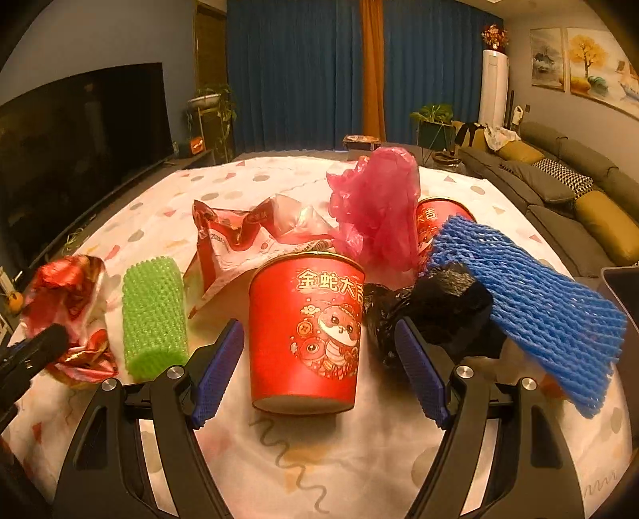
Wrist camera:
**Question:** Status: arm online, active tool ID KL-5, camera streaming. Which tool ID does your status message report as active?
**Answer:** Tool ID KL-5

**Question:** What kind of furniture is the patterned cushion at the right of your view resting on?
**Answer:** The patterned cushion is resting on a sofa.

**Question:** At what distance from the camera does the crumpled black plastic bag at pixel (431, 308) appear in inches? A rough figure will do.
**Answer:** Looks like 4 inches.

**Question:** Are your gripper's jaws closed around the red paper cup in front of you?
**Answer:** No, the jaws are open and not gripping the cup.

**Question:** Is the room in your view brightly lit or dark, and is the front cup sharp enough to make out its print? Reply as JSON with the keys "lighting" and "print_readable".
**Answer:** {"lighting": "bright", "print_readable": true}

